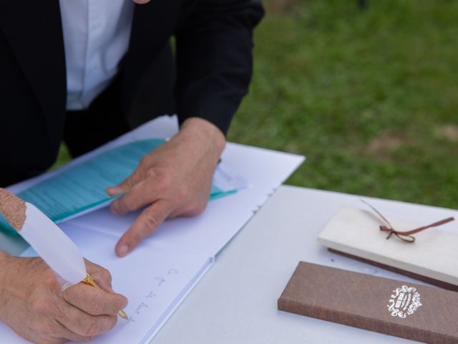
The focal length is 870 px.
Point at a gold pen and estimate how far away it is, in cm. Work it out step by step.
Position in the image: (94, 284)
Endpoints: (86, 274), (127, 319)
Apparent size = sqrt((127 - 86)^2 + (319 - 274)^2) = 61 px
True size: about 6.9 cm
Depth = focal length * true size / apparent size = 870 * 6.9 / 61 = 98.4 cm
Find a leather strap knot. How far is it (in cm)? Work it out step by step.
Position in the image: (406, 233)
Endpoints: (361, 201), (453, 220)
Apparent size = sqrt((453 - 361)^2 + (220 - 201)^2) = 94 px
True size: about 12.0 cm
Depth = focal length * true size / apparent size = 870 * 12.0 / 94 = 111.1 cm
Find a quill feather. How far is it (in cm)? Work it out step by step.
Position in the image: (54, 246)
Endpoints: (26, 202), (80, 281)
Apparent size = sqrt((80 - 26)^2 + (281 - 202)^2) = 96 px
True size: about 10.2 cm
Depth = focal length * true size / apparent size = 870 * 10.2 / 96 = 92.4 cm
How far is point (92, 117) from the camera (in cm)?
167.0
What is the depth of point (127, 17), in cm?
135.6
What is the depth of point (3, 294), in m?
1.014
